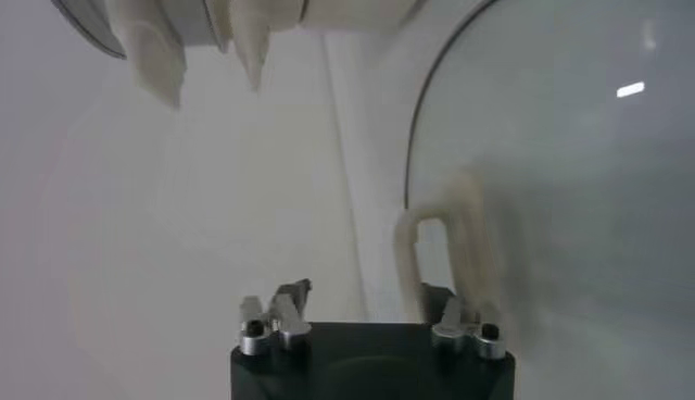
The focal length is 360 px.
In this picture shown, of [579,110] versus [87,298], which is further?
[87,298]

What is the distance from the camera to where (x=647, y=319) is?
0.501 feet

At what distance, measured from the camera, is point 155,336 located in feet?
1.731

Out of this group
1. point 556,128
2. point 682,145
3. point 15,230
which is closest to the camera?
point 682,145

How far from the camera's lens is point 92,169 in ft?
1.683

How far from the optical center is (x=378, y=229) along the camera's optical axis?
1.567 ft

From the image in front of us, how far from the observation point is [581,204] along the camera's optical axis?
0.566ft

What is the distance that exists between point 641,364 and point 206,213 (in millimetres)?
522

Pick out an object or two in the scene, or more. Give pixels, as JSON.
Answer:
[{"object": "handle", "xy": [441, 245]}]

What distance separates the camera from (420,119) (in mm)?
307

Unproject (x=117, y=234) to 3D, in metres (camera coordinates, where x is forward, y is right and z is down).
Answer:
(0.519, -0.335, 0.041)

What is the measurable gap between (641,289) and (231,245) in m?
0.504

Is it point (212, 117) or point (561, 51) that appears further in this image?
point (212, 117)

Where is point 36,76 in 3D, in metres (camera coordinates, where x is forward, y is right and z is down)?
(0.498, -0.436, -0.181)

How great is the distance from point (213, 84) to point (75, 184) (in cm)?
24.4

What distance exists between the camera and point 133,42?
0.599 feet

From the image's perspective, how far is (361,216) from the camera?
1.796 feet

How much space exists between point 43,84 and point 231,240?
34.0cm
